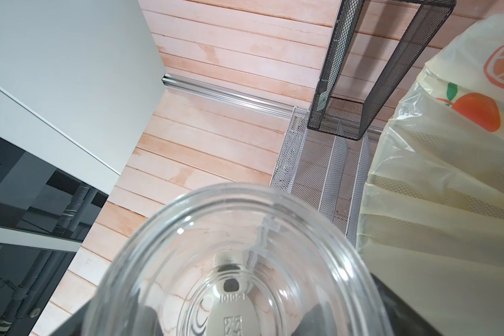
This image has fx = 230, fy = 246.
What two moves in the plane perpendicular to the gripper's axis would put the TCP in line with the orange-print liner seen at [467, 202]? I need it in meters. Right 0.266m, down 0.085m.
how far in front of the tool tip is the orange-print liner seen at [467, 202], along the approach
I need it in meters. 0.167m.
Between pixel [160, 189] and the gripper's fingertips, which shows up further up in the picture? Pixel [160, 189].
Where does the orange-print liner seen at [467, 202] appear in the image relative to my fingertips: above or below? Above.
